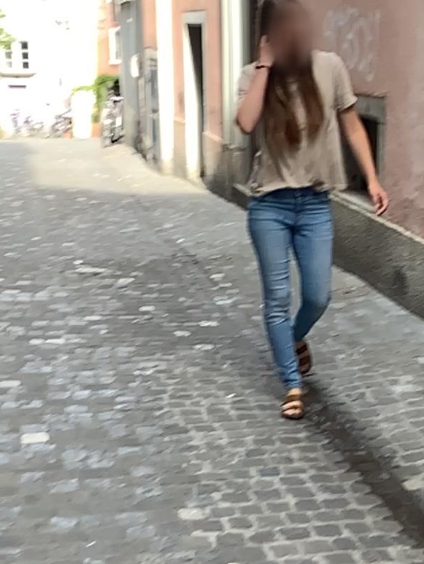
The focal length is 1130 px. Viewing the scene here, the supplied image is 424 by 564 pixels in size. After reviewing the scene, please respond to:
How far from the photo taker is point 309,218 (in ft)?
14.6

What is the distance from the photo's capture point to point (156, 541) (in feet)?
11.2

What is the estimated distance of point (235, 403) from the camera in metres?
4.74

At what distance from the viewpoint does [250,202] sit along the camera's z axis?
4.54 metres

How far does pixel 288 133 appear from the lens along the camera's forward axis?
4369 millimetres

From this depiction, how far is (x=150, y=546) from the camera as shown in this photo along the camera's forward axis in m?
3.38

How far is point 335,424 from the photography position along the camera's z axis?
445 centimetres
